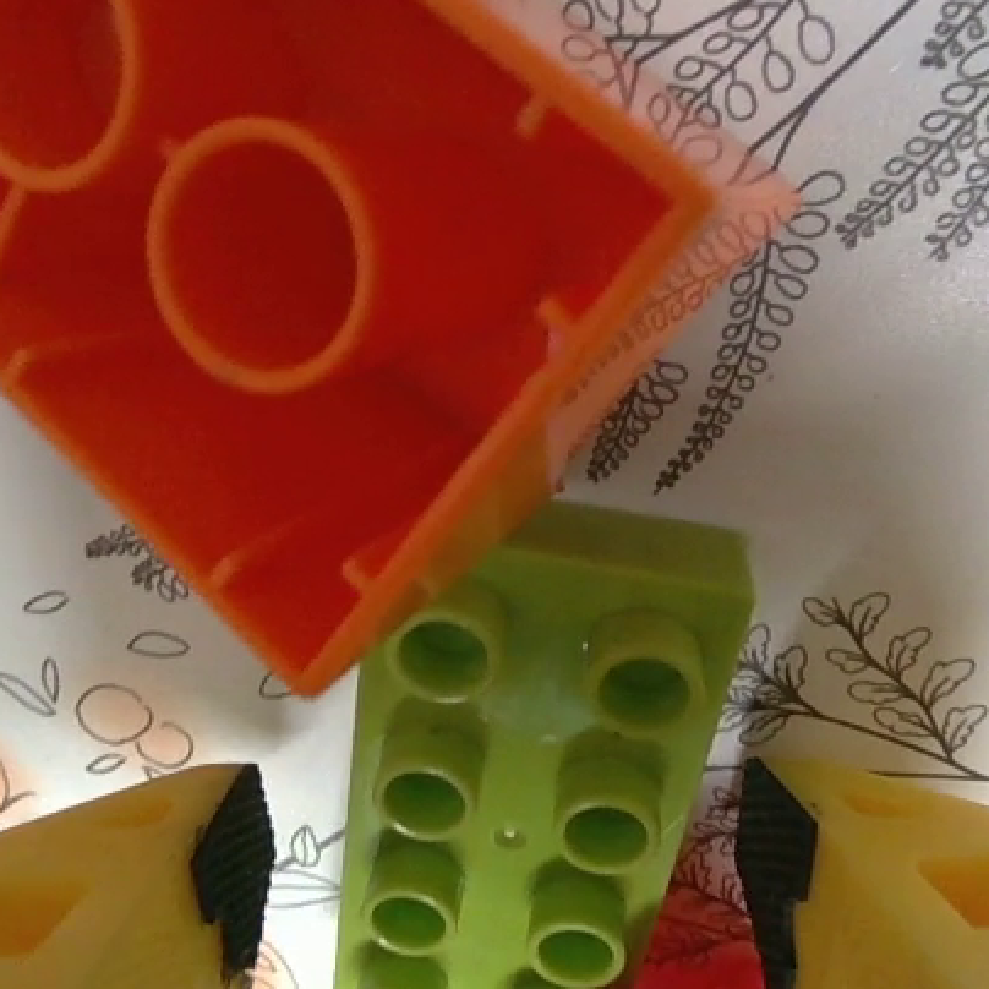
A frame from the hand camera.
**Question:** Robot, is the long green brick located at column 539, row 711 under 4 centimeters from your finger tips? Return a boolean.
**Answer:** true

